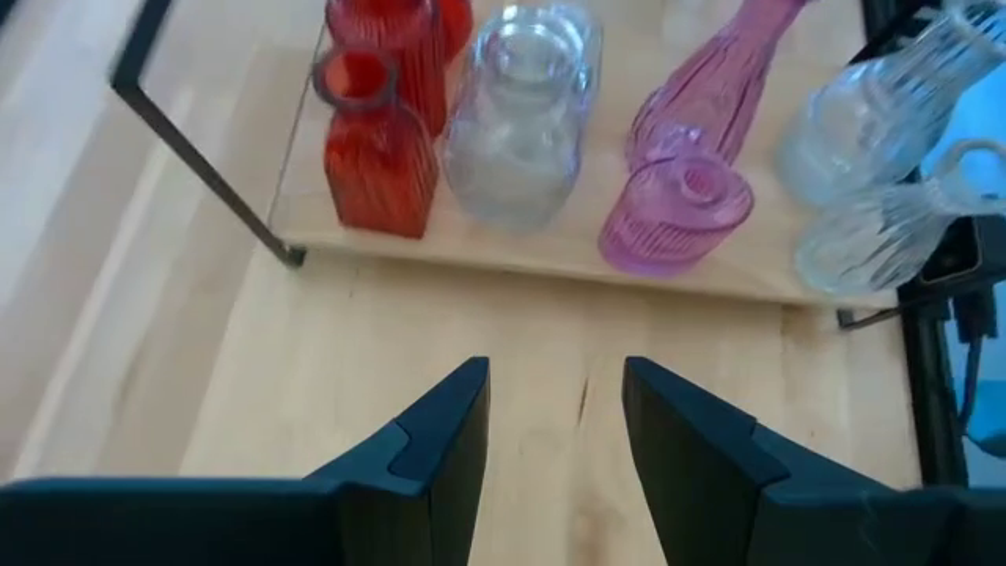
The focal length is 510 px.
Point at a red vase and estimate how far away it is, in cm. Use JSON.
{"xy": [382, 172], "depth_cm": 26.2}
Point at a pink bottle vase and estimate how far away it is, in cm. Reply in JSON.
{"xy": [703, 104], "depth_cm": 28.0}
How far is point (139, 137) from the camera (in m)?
0.375
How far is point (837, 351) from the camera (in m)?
0.362
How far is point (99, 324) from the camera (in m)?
0.328
